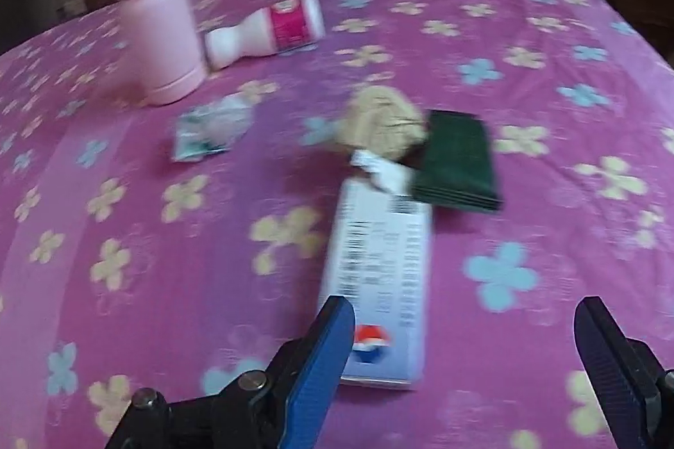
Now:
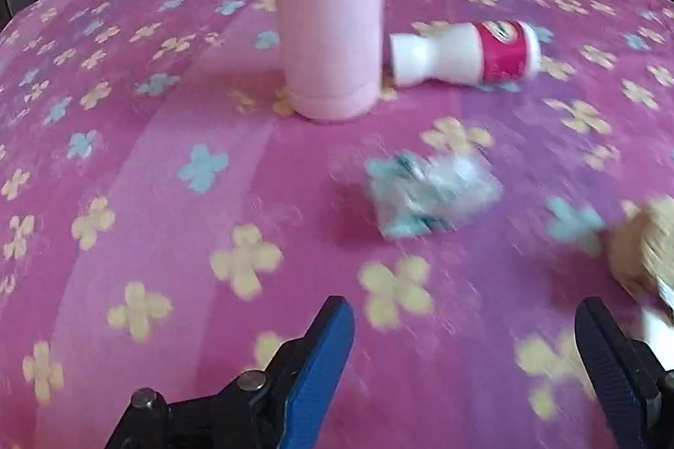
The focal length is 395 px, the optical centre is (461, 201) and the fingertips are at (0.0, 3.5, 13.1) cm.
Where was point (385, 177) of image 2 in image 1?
[180, 123]
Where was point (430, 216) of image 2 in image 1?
[206, 142]
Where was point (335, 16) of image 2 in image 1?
[153, 27]
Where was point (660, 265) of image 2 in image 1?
[356, 136]
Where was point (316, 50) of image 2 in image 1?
[147, 54]
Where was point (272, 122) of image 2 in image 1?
[136, 113]
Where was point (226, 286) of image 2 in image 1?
[93, 217]
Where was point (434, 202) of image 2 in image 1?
[202, 130]
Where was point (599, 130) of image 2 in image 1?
[378, 61]
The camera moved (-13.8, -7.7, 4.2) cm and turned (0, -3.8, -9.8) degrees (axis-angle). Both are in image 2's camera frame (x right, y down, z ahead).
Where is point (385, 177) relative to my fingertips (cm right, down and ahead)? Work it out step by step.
In image 1: (180, 123)
Lens distortion: too large to triangulate
Depth by eye ≈ 20.1 cm
Right of the camera = (x - centre x) * depth / focal length = (385 - 461) * 20.1 / 395 = -3.9 cm
Down from the camera = (y - centre y) * depth / focal length = (177 - 201) * 20.1 / 395 = -1.2 cm
From the fingertips = (right, down, depth) - fingertips = (-3.9, -1.2, 20.1) - (0.0, 3.5, 13.1) = (-3.9, -4.7, 7.0) cm
Between the fingers? no
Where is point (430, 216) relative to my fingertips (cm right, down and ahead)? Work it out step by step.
In image 1: (206, 142)
Lens distortion: too large to triangulate
Depth by eye ≈ 19.9 cm
Right of the camera = (x - centre x) * depth / focal length = (430 - 461) * 19.9 / 395 = -1.6 cm
Down from the camera = (y - centre y) * depth / focal length = (216 - 201) * 19.9 / 395 = 0.8 cm
From the fingertips = (right, down, depth) - fingertips = (-1.6, 0.8, 19.9) - (0.0, 3.5, 13.1) = (-1.6, -2.7, 6.8) cm
Between the fingers? no
